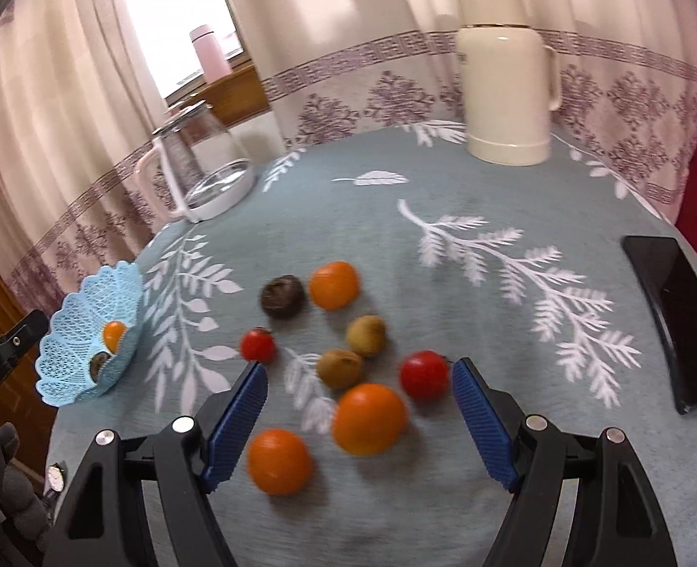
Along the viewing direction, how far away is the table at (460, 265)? Around 22.9 centimeters.
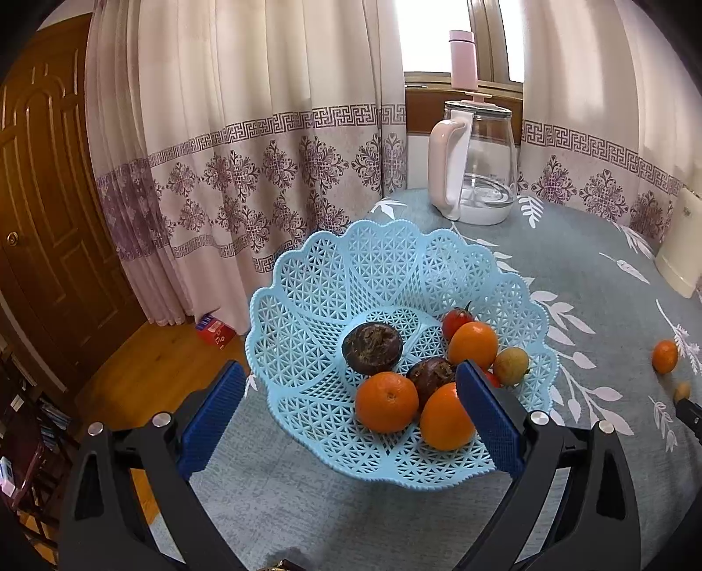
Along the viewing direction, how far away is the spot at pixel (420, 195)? Around 46.6 centimeters.
